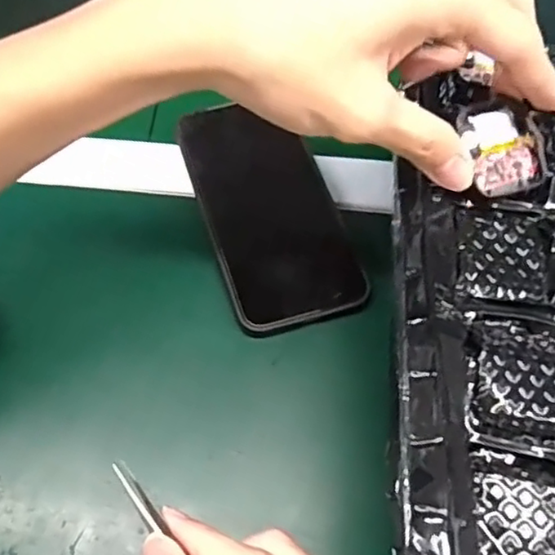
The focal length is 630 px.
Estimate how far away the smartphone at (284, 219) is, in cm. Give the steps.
Edges: (234, 103), (309, 323)
True span across the line of sight: about 14.3 cm
Apparent span = sqrt((309 - 234)^2 + (323 - 103)^2) = 232 px
Distance from the camera = focal length * true span / apparent span = 630 * 14.3 / 232 = 38.8 cm
